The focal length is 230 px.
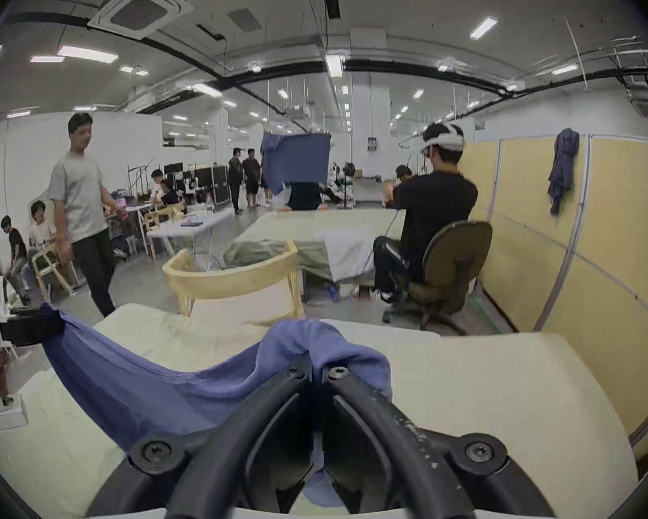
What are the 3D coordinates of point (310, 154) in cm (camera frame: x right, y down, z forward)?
(-12.4, -97.8, 197.1)

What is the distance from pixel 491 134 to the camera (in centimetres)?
630.8

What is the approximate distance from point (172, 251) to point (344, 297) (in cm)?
231.4

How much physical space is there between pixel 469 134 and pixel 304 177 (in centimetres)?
208.5

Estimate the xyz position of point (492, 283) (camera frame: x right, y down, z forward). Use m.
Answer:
(1.418, 0.200, 1.568)

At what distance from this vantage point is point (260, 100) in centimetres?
617.5

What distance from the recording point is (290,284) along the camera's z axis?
0.975 m

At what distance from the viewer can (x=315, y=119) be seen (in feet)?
21.297

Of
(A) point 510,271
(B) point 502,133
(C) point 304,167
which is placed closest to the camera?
(A) point 510,271

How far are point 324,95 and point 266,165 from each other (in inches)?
232.62

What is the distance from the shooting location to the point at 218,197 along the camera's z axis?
5.998 metres

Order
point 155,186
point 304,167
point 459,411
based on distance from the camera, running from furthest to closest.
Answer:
1. point 155,186
2. point 304,167
3. point 459,411

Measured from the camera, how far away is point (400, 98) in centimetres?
579.6

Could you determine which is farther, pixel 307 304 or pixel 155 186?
pixel 155 186

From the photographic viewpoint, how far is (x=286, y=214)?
96.54 inches

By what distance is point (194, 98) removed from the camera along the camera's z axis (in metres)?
5.062

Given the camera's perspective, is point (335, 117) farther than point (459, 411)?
Yes

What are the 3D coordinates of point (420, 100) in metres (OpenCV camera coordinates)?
(3.160, -5.180, 5.816)

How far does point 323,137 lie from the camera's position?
191.5 centimetres

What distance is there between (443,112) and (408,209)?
303.03 inches

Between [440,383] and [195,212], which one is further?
[195,212]

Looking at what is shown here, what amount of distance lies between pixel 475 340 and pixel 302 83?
26.073ft

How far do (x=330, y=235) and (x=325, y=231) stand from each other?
0.113 m
